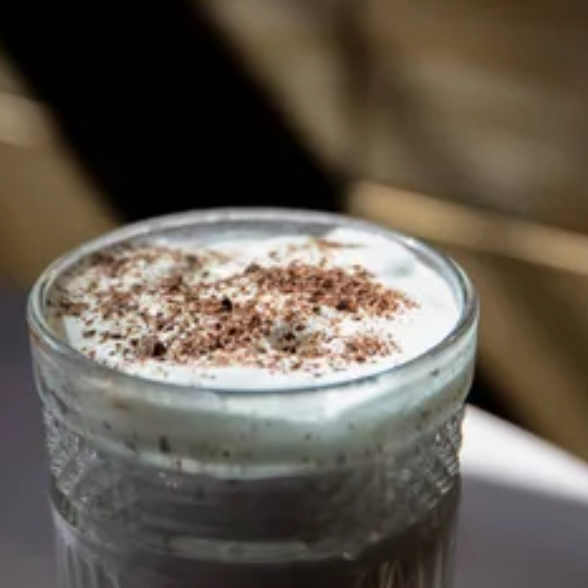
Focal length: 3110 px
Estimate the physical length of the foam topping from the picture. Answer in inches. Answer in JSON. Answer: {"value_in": 2.9}
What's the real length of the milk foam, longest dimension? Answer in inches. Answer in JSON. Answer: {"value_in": 3.0}
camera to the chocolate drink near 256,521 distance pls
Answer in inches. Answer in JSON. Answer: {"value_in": 21.1}
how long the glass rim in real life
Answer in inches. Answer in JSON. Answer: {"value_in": 3.2}
